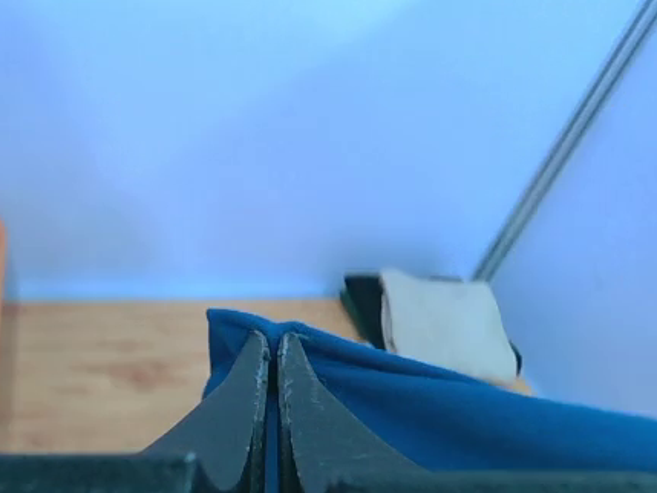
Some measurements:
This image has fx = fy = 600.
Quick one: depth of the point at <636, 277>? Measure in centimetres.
98.5 centimetres.
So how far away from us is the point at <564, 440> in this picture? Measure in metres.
0.155 metres.
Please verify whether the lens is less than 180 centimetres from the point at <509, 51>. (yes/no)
Yes.
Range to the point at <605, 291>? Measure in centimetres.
102.8 centimetres.
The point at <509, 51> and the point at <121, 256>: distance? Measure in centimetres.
66.0 centimetres.
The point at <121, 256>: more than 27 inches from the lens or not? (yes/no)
Yes.
